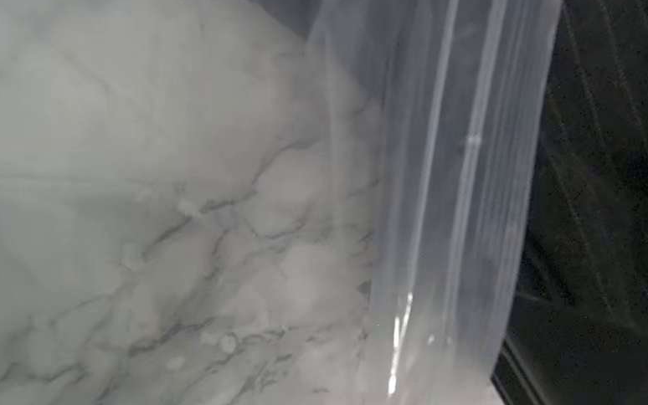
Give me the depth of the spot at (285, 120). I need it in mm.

roughly 158 mm

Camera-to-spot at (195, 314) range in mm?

roughly 150 mm

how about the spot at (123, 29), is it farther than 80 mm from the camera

yes

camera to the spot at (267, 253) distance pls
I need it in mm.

roughly 154 mm

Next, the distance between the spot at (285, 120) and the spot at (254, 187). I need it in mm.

roughly 19 mm

